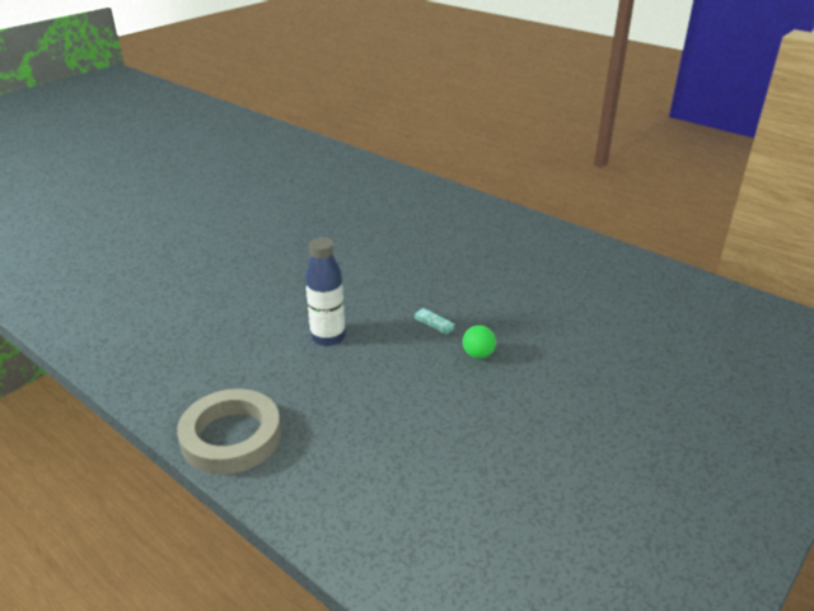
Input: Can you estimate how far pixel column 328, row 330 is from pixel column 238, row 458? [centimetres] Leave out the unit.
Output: 23.8
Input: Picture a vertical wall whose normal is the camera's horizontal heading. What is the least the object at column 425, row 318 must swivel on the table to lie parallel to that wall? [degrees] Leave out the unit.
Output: 41
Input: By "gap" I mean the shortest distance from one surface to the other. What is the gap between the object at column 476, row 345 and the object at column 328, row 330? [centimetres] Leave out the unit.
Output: 16.3
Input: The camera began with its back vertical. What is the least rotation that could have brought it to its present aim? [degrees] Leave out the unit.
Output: 35
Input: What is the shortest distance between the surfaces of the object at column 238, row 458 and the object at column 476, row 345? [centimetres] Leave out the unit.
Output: 25.7
